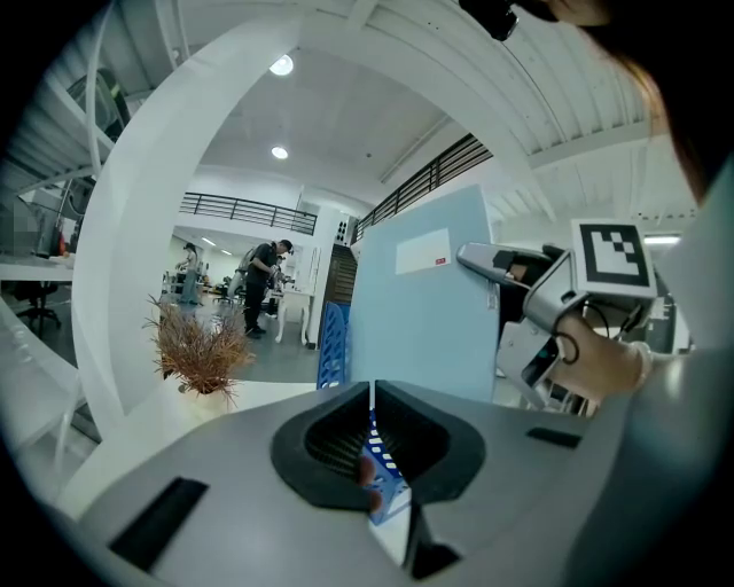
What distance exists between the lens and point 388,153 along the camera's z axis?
16.885ft

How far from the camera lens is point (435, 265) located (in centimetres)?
21.3

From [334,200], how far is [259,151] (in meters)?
3.403

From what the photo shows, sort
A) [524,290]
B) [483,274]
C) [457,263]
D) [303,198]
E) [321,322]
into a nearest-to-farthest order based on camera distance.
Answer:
1. [524,290]
2. [483,274]
3. [457,263]
4. [321,322]
5. [303,198]

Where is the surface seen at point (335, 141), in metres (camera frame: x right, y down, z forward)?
(-1.151, -5.252, 4.725)

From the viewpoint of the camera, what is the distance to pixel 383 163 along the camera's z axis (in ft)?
18.639

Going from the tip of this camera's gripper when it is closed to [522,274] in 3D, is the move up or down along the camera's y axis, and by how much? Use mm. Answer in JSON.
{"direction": "up", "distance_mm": 71}

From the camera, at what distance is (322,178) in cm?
573.2

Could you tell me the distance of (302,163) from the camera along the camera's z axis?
5264 millimetres

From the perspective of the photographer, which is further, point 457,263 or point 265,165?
point 265,165

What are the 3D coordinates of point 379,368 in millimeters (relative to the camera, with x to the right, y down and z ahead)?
(14, 102, 226)

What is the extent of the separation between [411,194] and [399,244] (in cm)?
390.5

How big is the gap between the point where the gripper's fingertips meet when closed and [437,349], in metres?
0.100

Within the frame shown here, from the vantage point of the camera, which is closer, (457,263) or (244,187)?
(457,263)

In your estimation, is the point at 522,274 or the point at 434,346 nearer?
the point at 522,274

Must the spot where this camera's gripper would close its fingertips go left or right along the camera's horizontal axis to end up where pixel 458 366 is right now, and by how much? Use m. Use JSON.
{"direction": "right", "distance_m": 0.084}

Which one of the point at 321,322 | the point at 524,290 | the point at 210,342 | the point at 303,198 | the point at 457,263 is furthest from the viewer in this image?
the point at 303,198

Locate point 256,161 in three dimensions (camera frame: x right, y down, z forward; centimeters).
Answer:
(-404.4, -480.1, 462.5)

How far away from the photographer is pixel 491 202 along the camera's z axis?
2.163 metres

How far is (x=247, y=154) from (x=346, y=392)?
7765mm

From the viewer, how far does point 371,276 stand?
0.964 ft

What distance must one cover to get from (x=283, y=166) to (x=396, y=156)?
412.9 centimetres

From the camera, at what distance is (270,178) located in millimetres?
5283

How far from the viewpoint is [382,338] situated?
24.0 cm

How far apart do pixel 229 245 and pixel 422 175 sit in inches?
259.13

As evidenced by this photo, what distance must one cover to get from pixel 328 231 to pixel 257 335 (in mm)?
1929

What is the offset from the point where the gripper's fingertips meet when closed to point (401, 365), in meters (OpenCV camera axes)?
(0.033, 0.036, 0.096)
